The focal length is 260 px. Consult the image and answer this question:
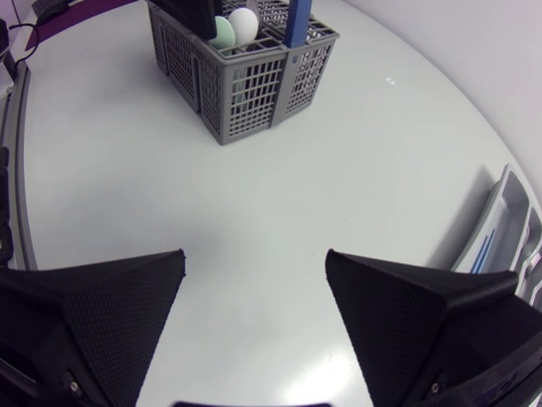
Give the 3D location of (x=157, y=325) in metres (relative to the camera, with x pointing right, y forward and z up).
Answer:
(-0.039, 0.077, -0.044)

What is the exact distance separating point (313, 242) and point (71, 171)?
0.29m

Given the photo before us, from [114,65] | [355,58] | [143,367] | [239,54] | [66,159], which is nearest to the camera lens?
[143,367]

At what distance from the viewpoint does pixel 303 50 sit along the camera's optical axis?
0.21 metres

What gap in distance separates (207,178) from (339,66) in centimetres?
32.1

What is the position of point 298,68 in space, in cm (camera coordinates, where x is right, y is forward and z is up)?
(3.1, 24.4, 14.2)

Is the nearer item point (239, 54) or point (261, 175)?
point (239, 54)

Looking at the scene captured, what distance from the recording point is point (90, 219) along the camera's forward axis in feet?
0.74

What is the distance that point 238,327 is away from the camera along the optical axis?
210 millimetres

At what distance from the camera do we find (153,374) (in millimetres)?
176

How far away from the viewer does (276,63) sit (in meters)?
0.22

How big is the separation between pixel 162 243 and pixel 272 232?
0.358ft

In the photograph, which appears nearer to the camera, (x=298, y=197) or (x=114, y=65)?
(x=298, y=197)

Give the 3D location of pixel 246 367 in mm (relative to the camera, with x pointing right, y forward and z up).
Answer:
(-20, 195, -147)

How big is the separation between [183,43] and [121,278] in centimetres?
25.7

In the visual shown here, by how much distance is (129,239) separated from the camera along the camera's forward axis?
8.86 inches

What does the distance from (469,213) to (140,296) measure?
1.392ft

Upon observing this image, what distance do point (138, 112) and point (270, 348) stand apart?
1.040ft

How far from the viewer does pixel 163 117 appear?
0.29 m

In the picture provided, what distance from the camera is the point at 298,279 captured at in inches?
9.35

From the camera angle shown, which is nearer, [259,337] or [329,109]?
[259,337]

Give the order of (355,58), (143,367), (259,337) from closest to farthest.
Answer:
1. (143,367)
2. (259,337)
3. (355,58)

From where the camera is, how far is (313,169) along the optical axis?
29.3 centimetres
